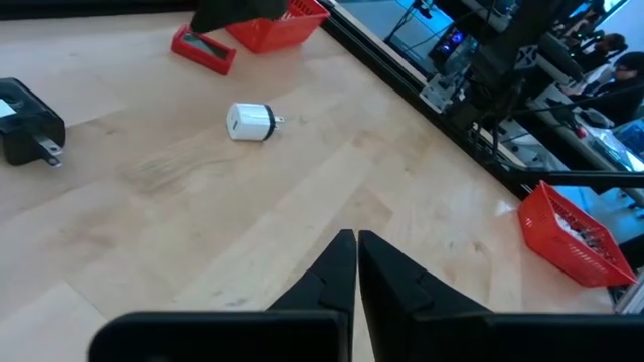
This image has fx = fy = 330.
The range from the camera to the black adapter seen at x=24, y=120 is 18 cm.
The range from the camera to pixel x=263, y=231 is 26 cm.
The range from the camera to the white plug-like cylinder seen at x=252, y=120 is 29 cm.
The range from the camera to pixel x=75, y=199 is 20 cm.
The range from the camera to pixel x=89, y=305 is 17 cm.
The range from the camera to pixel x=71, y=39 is 28 cm.
